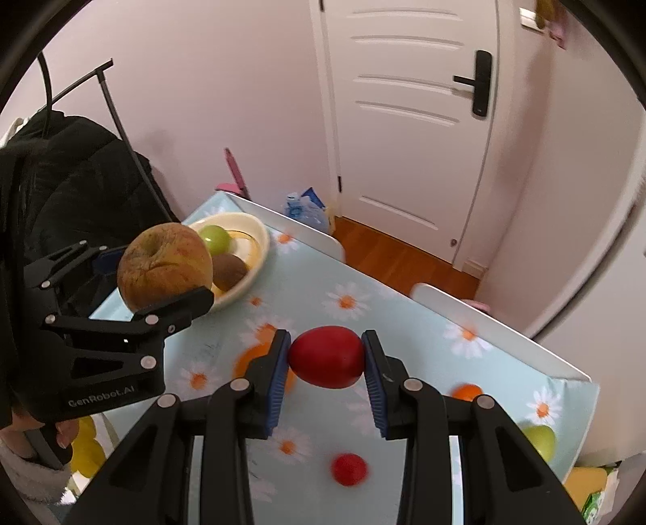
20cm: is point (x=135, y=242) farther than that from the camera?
no

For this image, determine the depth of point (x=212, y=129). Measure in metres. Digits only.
0.724

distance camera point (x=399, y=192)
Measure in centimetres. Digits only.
117.1

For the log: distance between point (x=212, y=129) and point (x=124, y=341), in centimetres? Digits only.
90.7

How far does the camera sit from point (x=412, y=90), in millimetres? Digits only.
750

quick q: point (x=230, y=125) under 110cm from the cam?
yes

